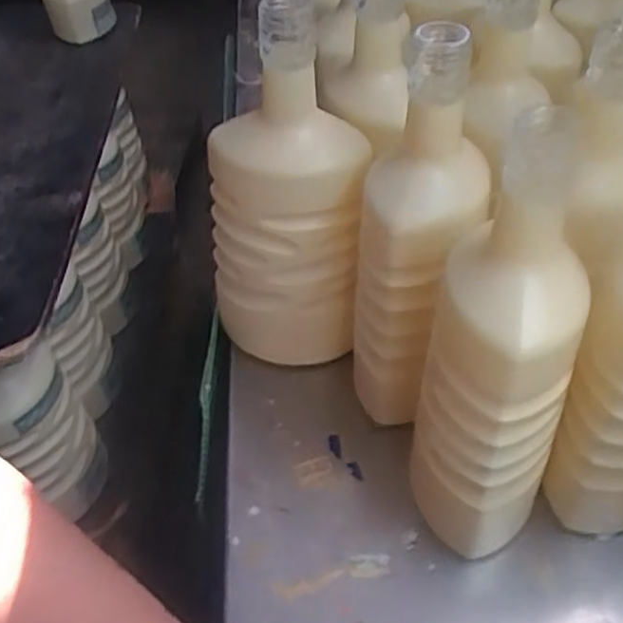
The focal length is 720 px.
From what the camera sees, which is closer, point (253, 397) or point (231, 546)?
point (231, 546)

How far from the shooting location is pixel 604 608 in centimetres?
40.7

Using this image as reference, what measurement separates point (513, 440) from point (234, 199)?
0.683ft

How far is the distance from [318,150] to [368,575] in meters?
0.241

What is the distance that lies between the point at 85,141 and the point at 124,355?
285 millimetres

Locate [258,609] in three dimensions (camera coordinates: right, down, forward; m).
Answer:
(-0.028, 0.161, 0.410)

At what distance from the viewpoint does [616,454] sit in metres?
0.378

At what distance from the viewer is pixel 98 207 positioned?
2.627 ft

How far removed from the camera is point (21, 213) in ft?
2.028

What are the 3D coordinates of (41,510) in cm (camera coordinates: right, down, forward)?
(-12.6, 9.2, 35.2)

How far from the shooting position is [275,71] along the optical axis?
37.7 cm

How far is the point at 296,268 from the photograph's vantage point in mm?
450

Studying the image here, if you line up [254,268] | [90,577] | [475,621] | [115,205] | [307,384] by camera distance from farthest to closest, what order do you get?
[115,205] → [307,384] → [254,268] → [475,621] → [90,577]

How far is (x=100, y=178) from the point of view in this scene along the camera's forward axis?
799mm

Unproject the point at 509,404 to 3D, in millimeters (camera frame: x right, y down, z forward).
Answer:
(90, 42, 331)

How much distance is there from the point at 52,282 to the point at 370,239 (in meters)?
0.289

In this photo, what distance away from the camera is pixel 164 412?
0.932 m

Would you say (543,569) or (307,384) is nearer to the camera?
(543,569)

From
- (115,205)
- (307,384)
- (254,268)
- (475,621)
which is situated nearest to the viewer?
(475,621)

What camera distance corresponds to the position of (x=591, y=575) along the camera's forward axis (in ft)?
1.379

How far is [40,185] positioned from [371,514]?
0.417 metres

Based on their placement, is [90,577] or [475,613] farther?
[475,613]

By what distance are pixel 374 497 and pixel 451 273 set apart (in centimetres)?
17.2
